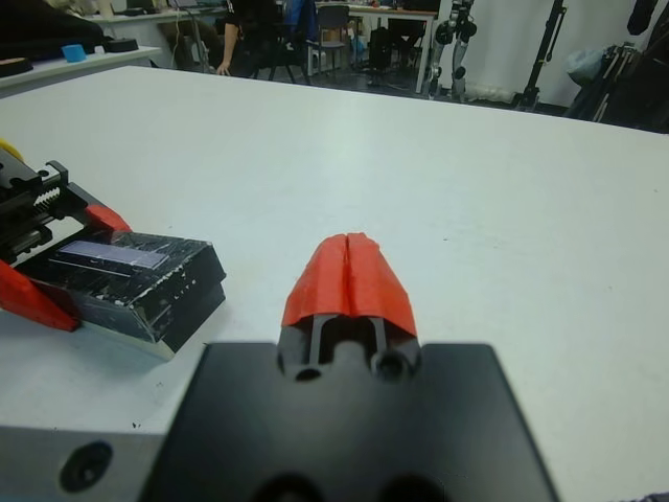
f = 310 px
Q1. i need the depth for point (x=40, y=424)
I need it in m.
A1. 0.131 metres from the camera.

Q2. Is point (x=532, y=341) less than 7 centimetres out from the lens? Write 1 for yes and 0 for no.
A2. 0

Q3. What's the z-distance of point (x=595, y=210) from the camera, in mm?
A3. The depth is 261 millimetres.

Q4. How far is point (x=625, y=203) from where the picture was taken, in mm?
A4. 272 millimetres or so.

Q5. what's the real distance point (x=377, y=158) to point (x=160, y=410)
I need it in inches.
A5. Roughly 11.7 inches.

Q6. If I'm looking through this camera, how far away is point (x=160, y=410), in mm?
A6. The depth is 136 millimetres.

